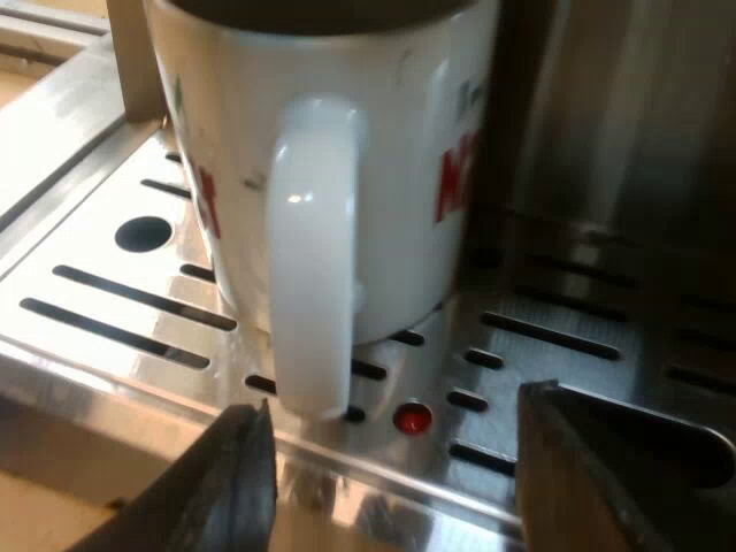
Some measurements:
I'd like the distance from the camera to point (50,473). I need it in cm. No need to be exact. Approx. 23cm
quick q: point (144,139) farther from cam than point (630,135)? Yep
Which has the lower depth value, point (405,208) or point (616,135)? Point (405,208)
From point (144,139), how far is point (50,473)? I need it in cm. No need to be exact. Approx. 13cm
